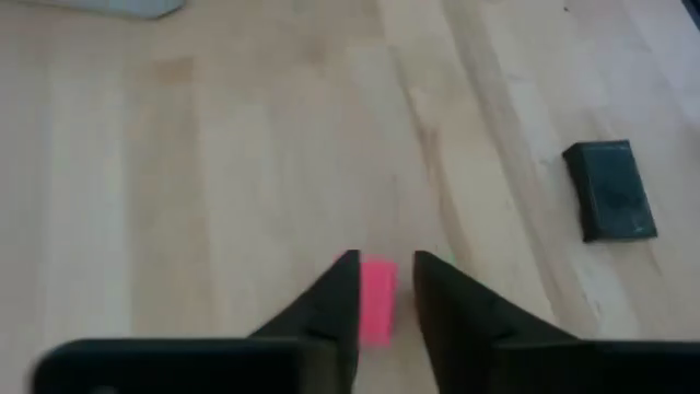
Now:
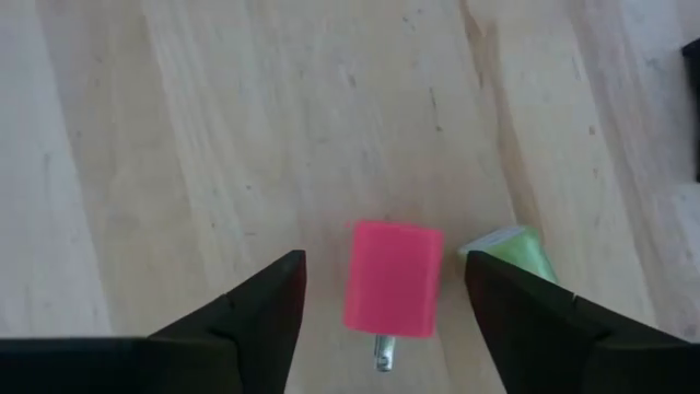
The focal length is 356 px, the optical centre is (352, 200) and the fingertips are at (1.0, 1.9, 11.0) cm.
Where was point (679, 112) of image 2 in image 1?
[565, 195]
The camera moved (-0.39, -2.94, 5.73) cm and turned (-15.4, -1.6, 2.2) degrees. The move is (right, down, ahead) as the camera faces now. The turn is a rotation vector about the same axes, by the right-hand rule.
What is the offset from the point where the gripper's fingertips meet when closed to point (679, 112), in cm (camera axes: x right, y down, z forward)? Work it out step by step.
Match in image 1: (565, 195)
Lens distortion: small
Without the rotation = (565, 195) rotated by (15.4, 1.6, -2.2) degrees = (587, 86)
Disparity in x = 587 - 679 = -92 px
Pixels from centre = 587 - 352 = 235 px
Depth = (focal length * move right - pixels from centre * move ahead) / disparity = (356 * (-0.39) - 235 * 5.73) / (-92) = (-138.84 - 1346.55) / (-92) = -1485.39 / (-92) = 16.1 cm
Right of the camera: about 15.0 cm
Down from the camera: about -4.1 cm
Offset = (right, down, depth) - fingertips = (15.0, -4.1, 16.1) - (1.0, 1.9, 11.0) = (14.0, -6.0, 5.1) cm
Between the fingers? no
